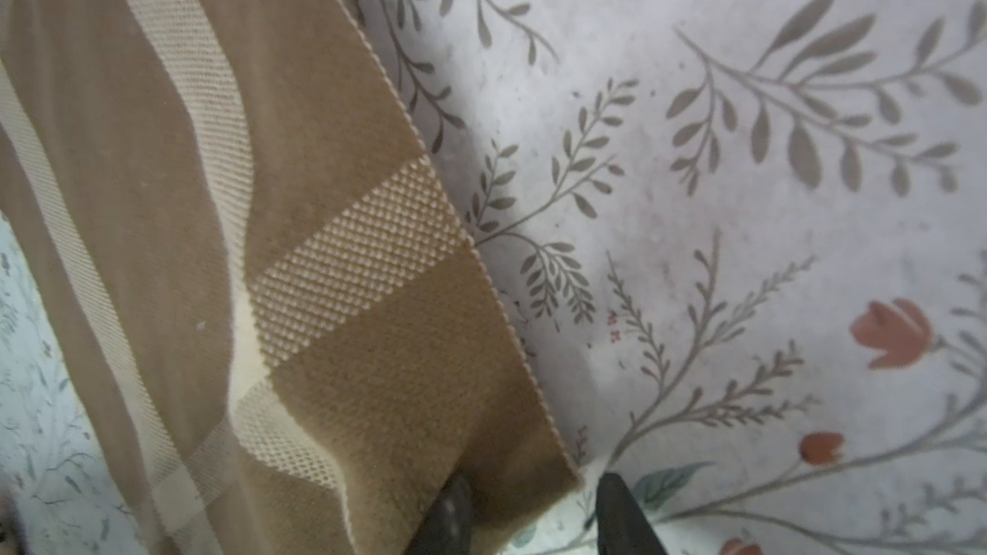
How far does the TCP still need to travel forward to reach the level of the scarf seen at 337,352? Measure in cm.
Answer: Approx. 1.9 cm.
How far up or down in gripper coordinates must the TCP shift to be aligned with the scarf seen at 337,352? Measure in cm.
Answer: Up 2.5 cm.
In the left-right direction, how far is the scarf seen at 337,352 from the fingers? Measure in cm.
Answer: Left 5.1 cm.
